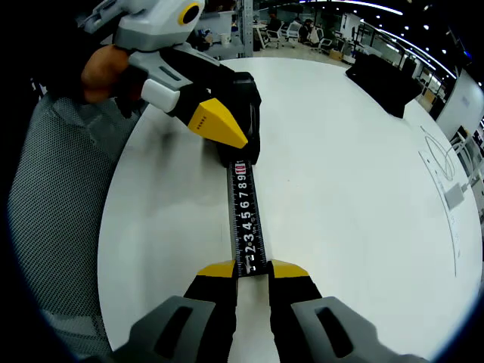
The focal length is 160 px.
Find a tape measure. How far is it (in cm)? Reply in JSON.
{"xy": [249, 251], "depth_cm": 11.9}
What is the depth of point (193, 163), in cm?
18.1
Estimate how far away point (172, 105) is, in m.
0.102
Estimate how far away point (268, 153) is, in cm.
18.4
